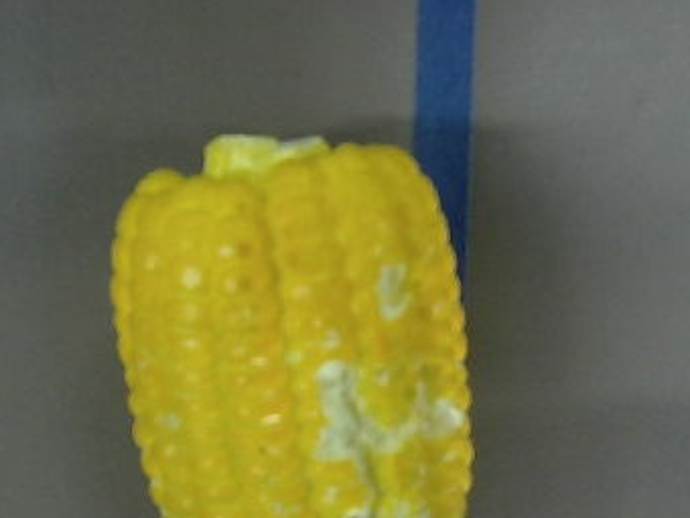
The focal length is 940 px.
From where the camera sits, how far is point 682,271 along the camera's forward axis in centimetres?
17.7

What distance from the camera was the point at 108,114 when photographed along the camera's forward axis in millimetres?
161

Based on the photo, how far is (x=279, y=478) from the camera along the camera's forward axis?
13.1cm

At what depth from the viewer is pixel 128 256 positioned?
134 mm

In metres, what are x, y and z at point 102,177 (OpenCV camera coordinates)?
(-0.043, -0.014, 0.163)

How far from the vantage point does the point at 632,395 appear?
0.587ft

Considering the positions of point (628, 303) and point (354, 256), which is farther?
point (628, 303)

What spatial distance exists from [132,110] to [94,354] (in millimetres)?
44

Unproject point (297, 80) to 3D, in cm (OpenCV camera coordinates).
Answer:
(-0.8, -3.1, 16.4)

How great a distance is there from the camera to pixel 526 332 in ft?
0.575

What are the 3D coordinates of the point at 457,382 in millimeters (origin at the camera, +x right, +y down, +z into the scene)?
(16, 18, 138)

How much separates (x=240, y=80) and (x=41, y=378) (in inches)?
2.54

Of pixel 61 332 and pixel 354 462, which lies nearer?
pixel 354 462

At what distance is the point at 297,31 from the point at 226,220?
50 millimetres

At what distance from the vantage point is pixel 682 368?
0.179m

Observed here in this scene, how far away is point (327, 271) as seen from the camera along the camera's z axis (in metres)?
0.129

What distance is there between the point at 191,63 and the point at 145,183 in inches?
1.29

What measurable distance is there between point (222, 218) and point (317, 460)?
36 mm

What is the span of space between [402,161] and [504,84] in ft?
0.124

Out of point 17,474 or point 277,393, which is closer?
point 277,393

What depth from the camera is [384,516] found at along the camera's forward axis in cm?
13.4
